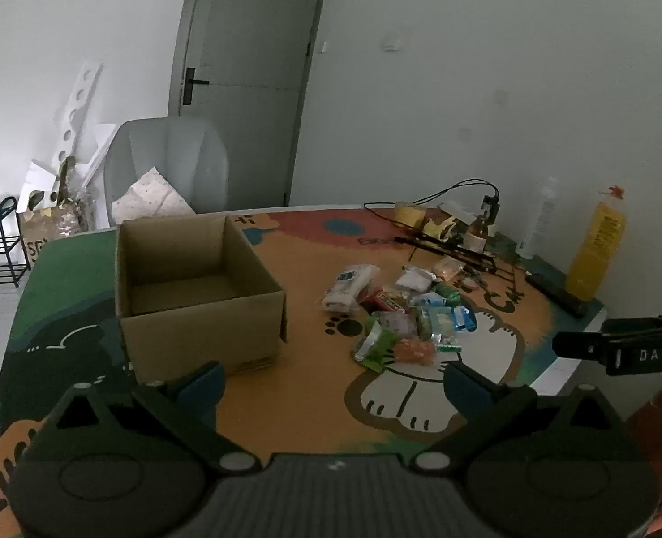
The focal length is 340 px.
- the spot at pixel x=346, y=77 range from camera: 1.63 meters.
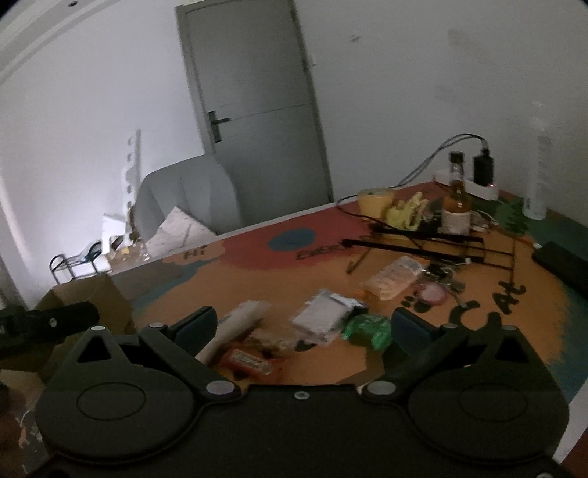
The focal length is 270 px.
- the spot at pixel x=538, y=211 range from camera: 0.40 meters.
